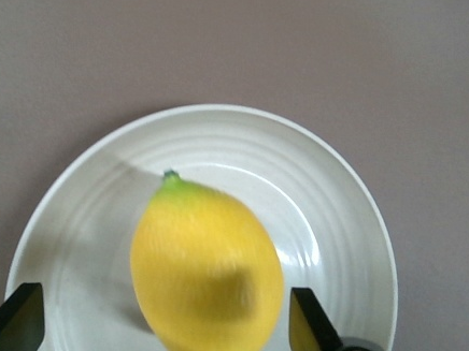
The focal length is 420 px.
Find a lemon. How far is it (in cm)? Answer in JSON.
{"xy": [205, 279], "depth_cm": 16.4}
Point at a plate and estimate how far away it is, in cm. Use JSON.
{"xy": [335, 210], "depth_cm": 23.0}
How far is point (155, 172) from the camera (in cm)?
21.2
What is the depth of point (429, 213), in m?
0.262
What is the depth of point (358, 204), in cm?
22.9
